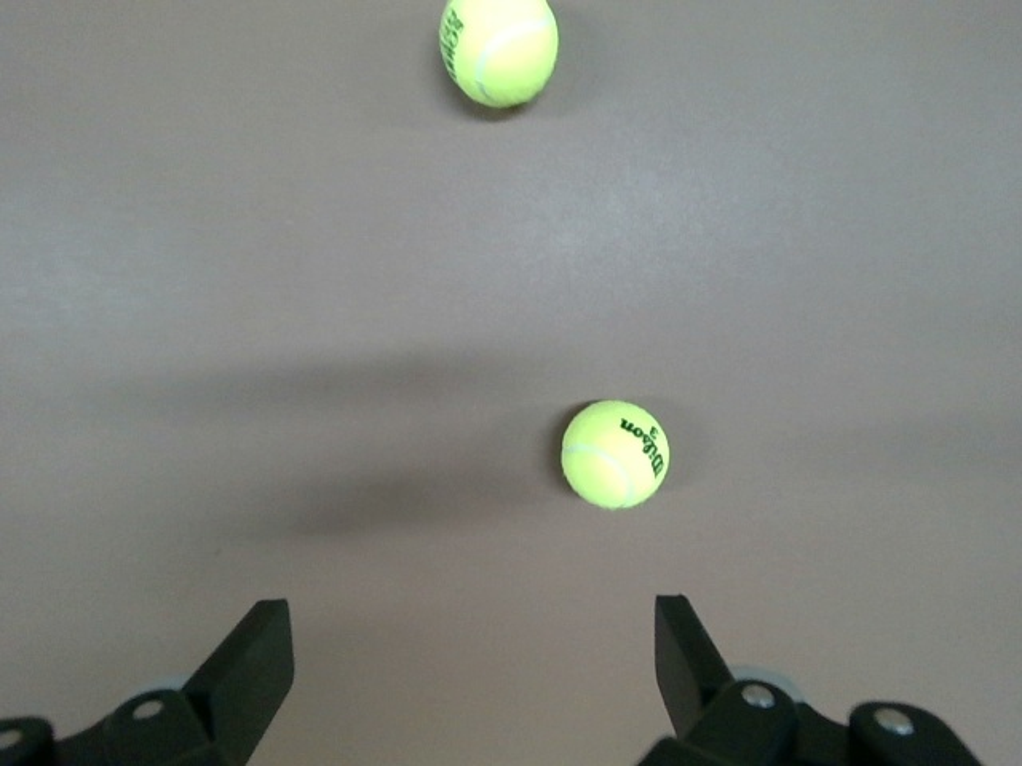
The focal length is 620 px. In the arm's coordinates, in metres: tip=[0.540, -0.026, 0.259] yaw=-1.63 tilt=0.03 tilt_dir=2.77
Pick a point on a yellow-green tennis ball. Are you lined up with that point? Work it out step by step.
Yellow-green tennis ball: pixel (499, 43)
Going straight down, the gripper lands at: (498, 419)
Gap right in the image: about 0.004 m
Gap up in the image: about 0.218 m
Image right, in the arm's axes = (cos(yaw), sin(yaw)) = (cos(-1.63), sin(-1.63)) = (-0.059, -0.998)
Image up, in the arm's axes = (-sin(yaw), cos(yaw)) = (0.998, -0.059)
Move = gap right * image right + gap up * image up = 0.004 * (-0.059, -0.998) + 0.218 * (0.998, -0.059) = (0.217, -0.017) m
Target = tip + move = (0.540, -0.026) + (0.217, -0.017) = (0.757, -0.043) m
Distance to move = sqrt(0.217^2 + (-0.017)^2) = 0.218 m
Lined up (within 0.02 m)? 0.218 >= 0.02, so no
